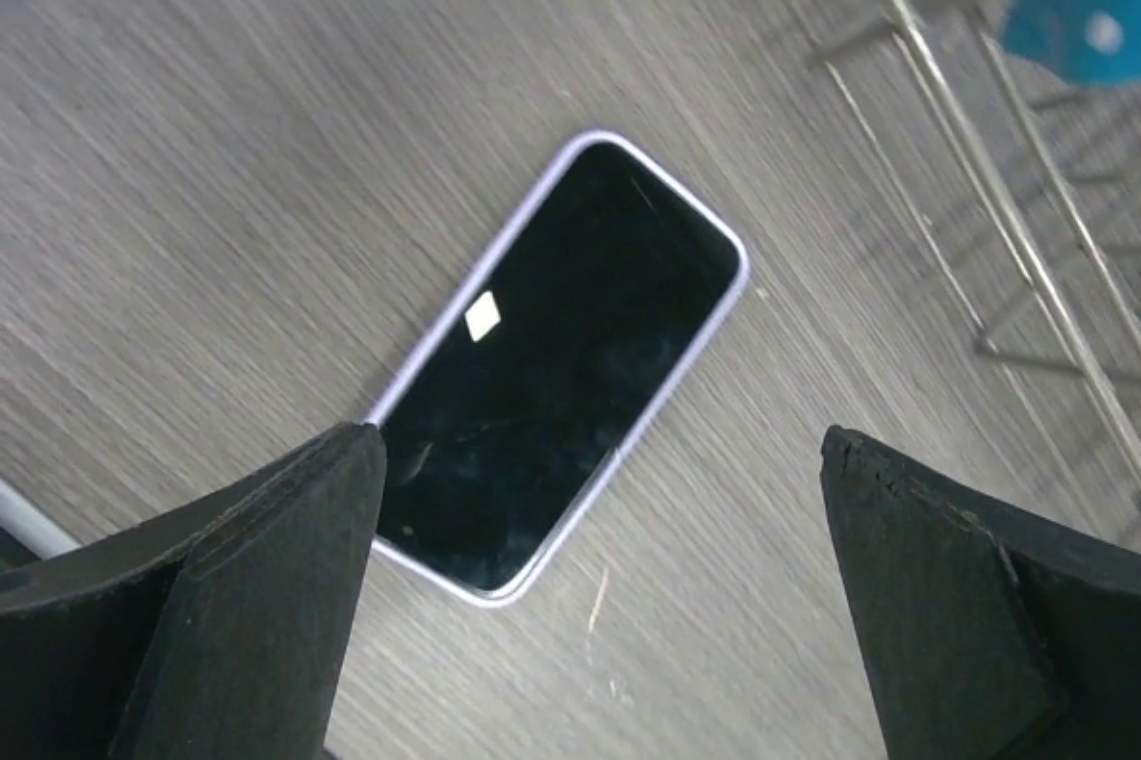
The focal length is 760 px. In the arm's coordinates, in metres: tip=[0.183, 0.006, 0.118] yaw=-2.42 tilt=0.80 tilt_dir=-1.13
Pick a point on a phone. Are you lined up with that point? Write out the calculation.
Phone: pixel (566, 339)
Where the gripper would land, going straight down: (519, 380)
Gap right in the image ≈ 0.015 m
Gap up in the image ≈ 0.012 m
Image right, in the arm's axes = (cos(yaw), sin(yaw)) = (cos(-2.42), sin(-2.42)) = (-0.751, -0.661)
Image up, in the arm's axes = (-sin(yaw), cos(yaw)) = (0.661, -0.751)
Move = gap right × image right + gap up × image up = 0.015 × (-0.751, -0.661) + 0.012 × (0.661, -0.751) = (-0.003, -0.019) m
Goal = tip + move = (0.183, 0.006) + (-0.003, -0.019) = (0.180, -0.013) m
Distance to move = √((-0.003)² + (-0.019)²) = 0.019 m
Lined up (within 0.02 m)? 0.019 < 0.02, so yes
